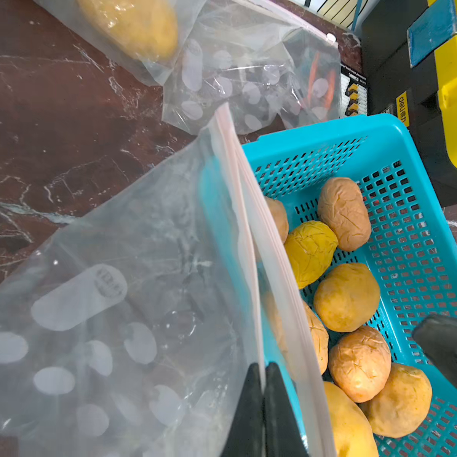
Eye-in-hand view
In terms of width, is the potato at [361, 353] smaller than 200 mm? Answer: Yep.
Must the potato go left or right to be in the horizontal centre of the picture? Answer: left
Should the basket at [361, 148] go left or right if it is to be horizontally centred in this photo? Answer: left
Does the potato need to move down or up in the image so that it reaches the basket at [361, 148]? Answer: up
